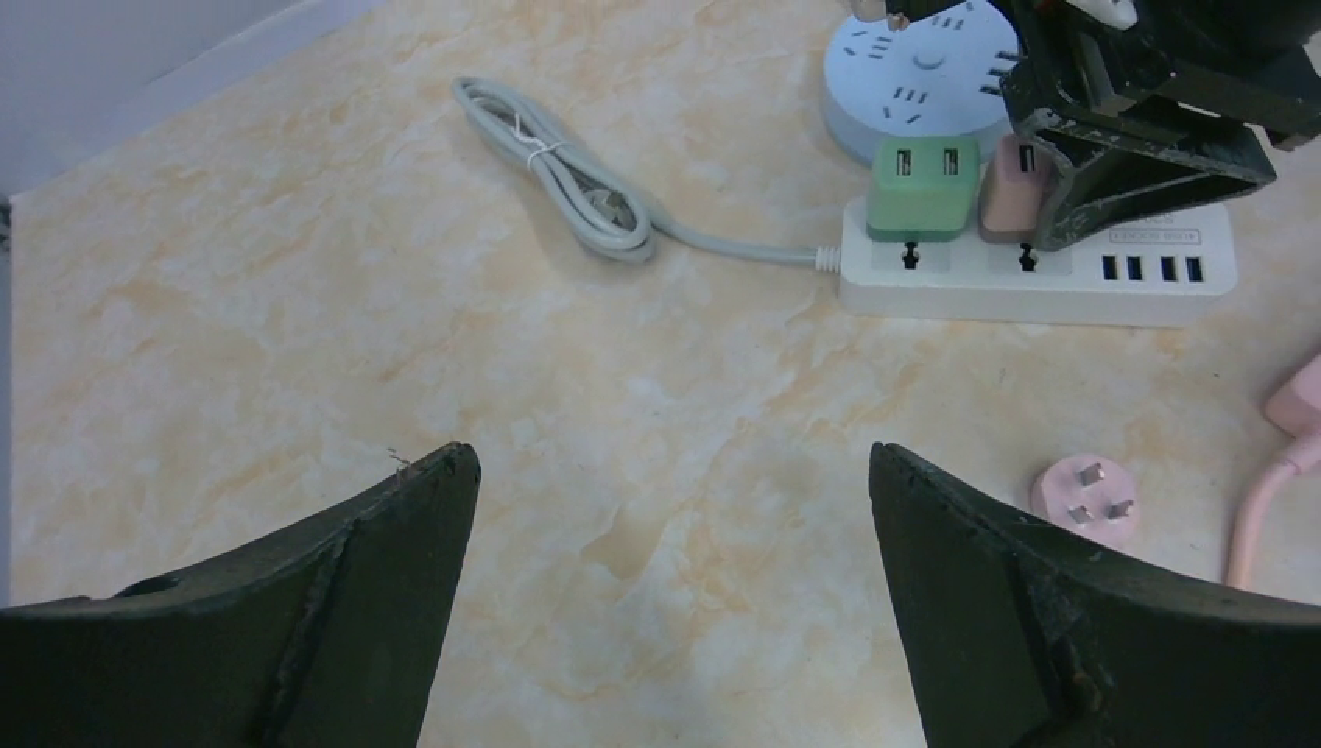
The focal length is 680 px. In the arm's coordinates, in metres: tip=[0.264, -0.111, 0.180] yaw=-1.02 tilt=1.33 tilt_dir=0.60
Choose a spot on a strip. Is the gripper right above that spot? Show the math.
Strip: pixel (1035, 273)
Going straight down, the gripper lands at: (758, 580)
Error right in the image ≈ 0.130 m
Error up in the image ≈ 0.118 m
Image right, in the arm's axes = (cos(yaw), sin(yaw)) = (cos(-1.02), sin(-1.02)) = (0.523, -0.852)
Image up, in the arm's axes = (-sin(yaw), cos(yaw)) = (0.852, 0.523)
Move = error right × image right + error up × image up = 0.130 × (0.523, -0.852) + 0.118 × (0.852, 0.523) = (0.169, -0.049) m
Goal = tip + move = (0.264, -0.111) + (0.169, -0.049) = (0.433, -0.160) m
Length of the move = √(0.169² + (-0.049)²) = 0.176 m
Lined up (within 0.02 m)? 0.176 ≥ 0.02, so no
